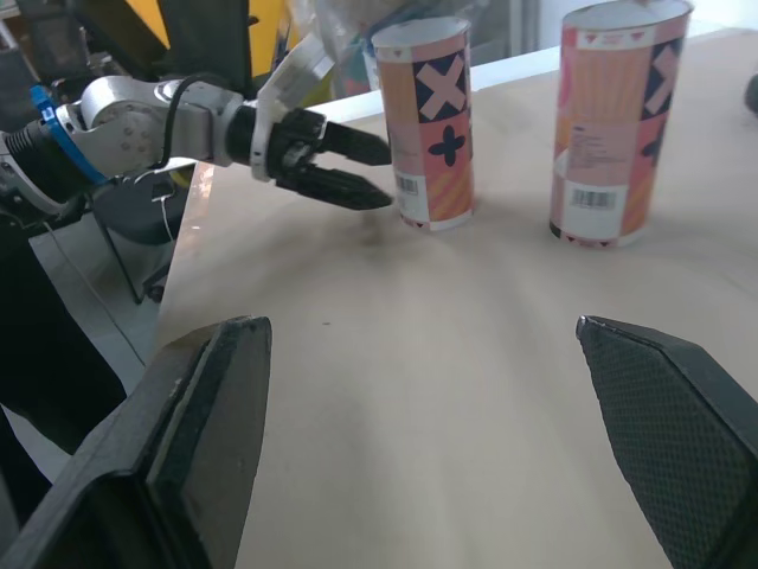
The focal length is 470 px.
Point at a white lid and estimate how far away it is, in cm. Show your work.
Position in the image: (417, 32)
Endpoints: (372, 40), (468, 24)
Size in pixels = √((468 − 372)² + (40 − 24)²) = 97 px
Physical size ≈ 6.9 cm
Depth = focal length × physical size ÷ size in pixels = 470 × 6.9 ÷ 97 = 33.4 cm
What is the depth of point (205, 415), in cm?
6.2
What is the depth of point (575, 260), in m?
0.34
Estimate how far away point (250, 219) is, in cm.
46.2
